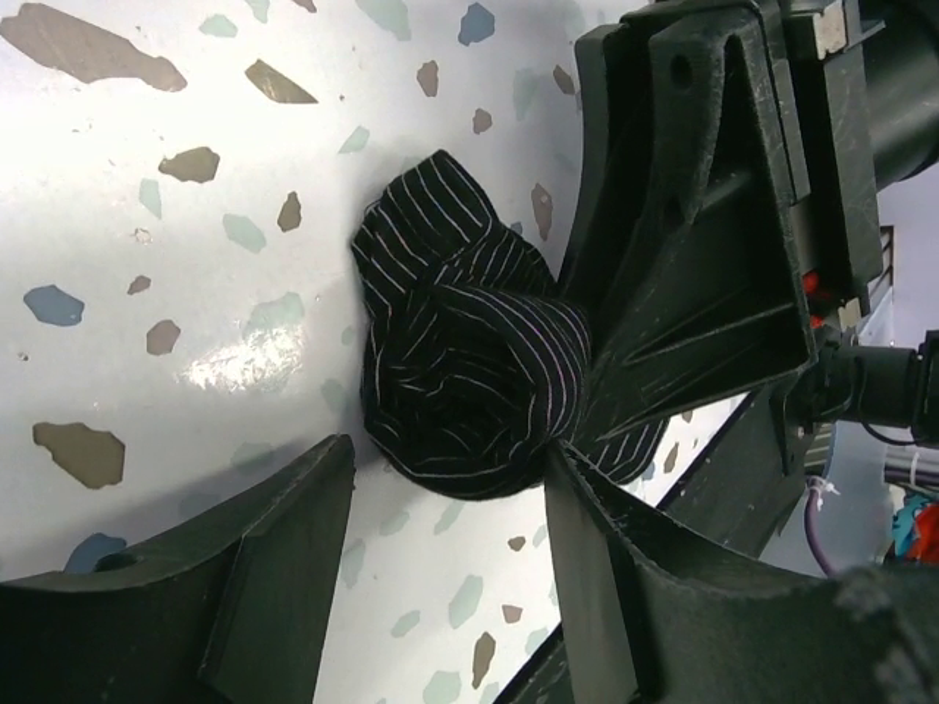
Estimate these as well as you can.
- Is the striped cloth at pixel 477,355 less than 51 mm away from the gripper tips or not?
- Yes
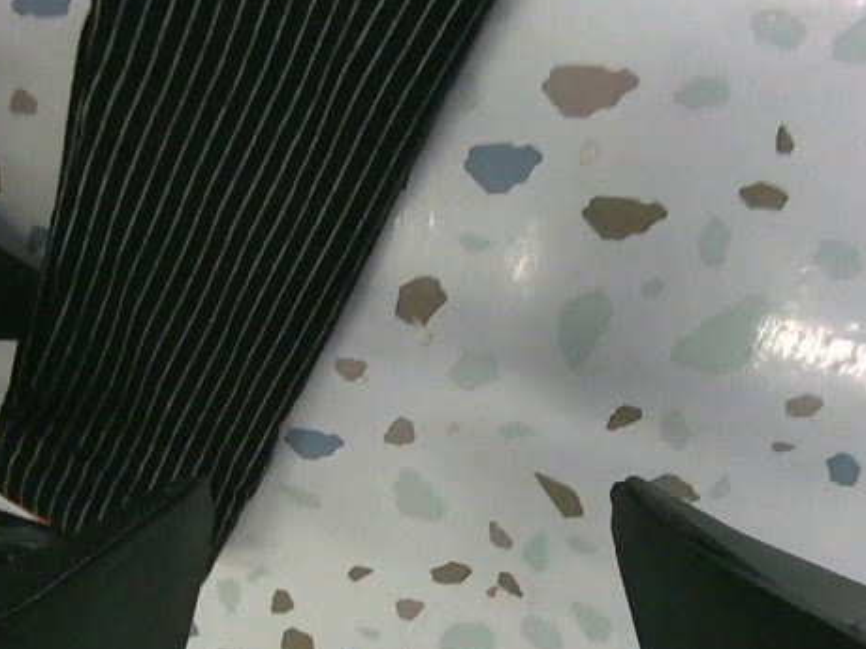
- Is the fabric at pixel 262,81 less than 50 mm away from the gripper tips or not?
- No
